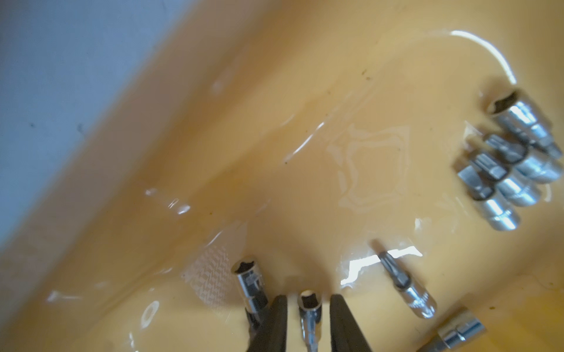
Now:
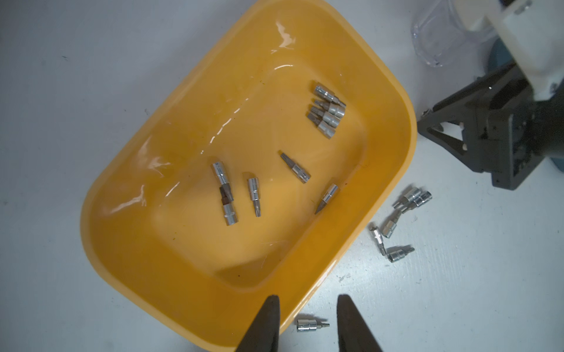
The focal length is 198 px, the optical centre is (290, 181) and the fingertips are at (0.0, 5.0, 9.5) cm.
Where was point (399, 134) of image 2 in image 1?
out of view
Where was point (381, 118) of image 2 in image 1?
out of view
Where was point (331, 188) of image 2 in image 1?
[466, 323]
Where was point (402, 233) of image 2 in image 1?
out of view
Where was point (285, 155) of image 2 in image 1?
[392, 259]
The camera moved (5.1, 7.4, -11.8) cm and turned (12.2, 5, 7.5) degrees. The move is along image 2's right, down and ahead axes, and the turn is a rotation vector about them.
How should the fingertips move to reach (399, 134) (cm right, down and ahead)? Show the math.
Same point in image 1: out of view, so can't triangulate
Estimated depth: about 18.0 cm
Right of the camera: about 9.9 cm
Down from the camera: about -4.1 cm
From the fingertips = (right, down, depth) - fingertips = (9.9, -4.1, 18.0) - (0.0, 5.0, 9.5) = (9.9, -9.1, 8.5) cm
Between the fingers? no
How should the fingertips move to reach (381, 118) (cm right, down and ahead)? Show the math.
Same point in image 1: out of view, so can't triangulate
Estimated depth: about 19.6 cm
Right of the camera: about 9.0 cm
Down from the camera: about -5.9 cm
From the fingertips = (right, down, depth) - fingertips = (9.0, -5.9, 19.6) - (0.0, 5.0, 9.5) = (9.0, -10.9, 10.1) cm
Between the fingers? no
